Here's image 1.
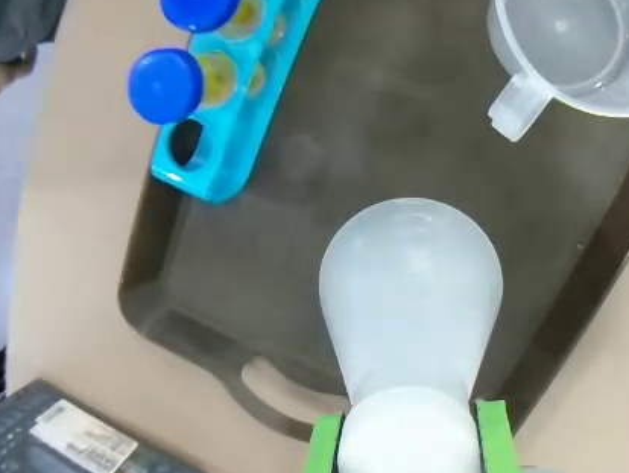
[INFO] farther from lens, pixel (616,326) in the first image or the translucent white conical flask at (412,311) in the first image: Pixel (616,326) in the first image.
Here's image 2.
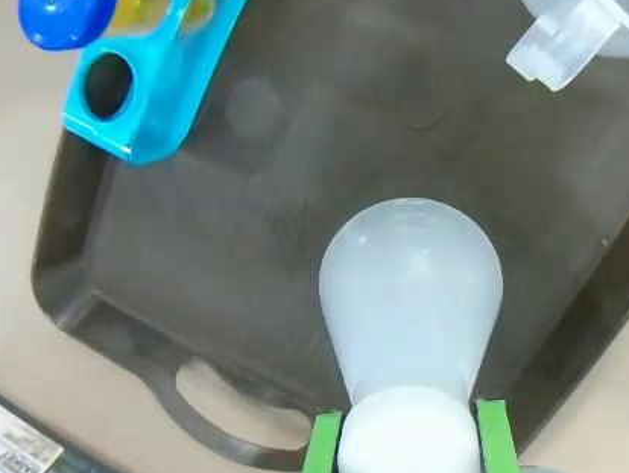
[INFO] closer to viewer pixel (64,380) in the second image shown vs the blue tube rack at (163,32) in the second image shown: The blue tube rack at (163,32) in the second image shown.
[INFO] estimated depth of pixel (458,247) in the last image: 8.3 in.
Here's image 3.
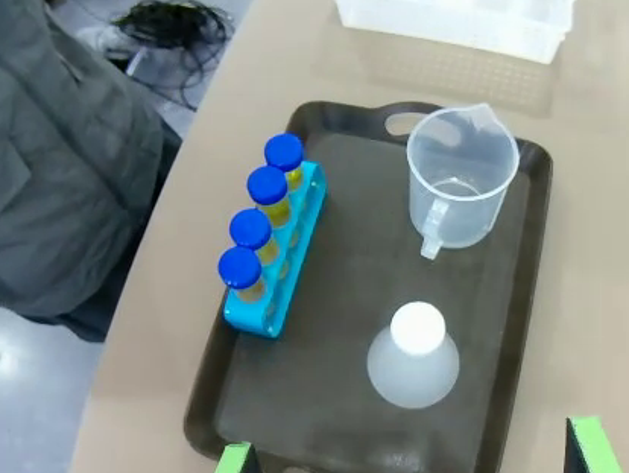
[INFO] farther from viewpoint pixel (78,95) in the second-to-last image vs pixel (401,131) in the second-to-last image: Pixel (401,131) in the second-to-last image.
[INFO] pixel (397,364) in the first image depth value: 5.8 in.
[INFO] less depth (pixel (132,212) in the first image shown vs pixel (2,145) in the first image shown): Pixel (132,212) in the first image shown.
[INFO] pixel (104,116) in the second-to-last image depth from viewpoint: 8.8 in.
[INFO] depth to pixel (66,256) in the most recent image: 25.6 in.
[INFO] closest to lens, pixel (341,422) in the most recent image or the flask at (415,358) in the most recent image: The flask at (415,358) in the most recent image.
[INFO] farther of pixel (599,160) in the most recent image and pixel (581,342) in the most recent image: Pixel (599,160) in the most recent image.
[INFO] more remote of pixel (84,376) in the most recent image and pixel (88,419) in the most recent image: Pixel (84,376) in the most recent image.
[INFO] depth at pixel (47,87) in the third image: 20.9 in.
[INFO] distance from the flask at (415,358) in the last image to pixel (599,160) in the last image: 14.2 in.
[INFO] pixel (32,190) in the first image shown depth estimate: 16.1 in.
